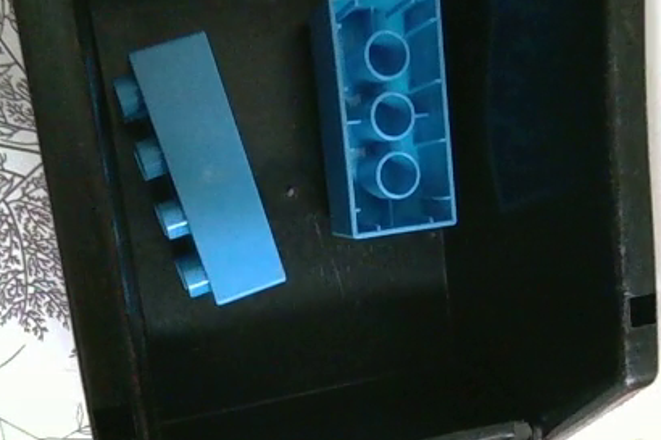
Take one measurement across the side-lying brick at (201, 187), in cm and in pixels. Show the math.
Real size ≈ 6.4 cm
Endpoints: (154, 45), (238, 299)
Size in pixels = sqrt((238 - 154)^2 + (299 - 45)^2) = 268 px
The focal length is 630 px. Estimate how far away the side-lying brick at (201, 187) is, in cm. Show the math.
Depth = focal length * real size / size in pixels = 630 * 6.4 / 268 = 15.0 cm
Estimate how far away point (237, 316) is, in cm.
19.1
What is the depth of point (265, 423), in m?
0.187
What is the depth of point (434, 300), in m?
0.205
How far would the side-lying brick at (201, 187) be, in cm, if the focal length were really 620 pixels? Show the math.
Depth = focal length * real size / size in pixels = 620 * 6.4 / 268 = 14.8 cm
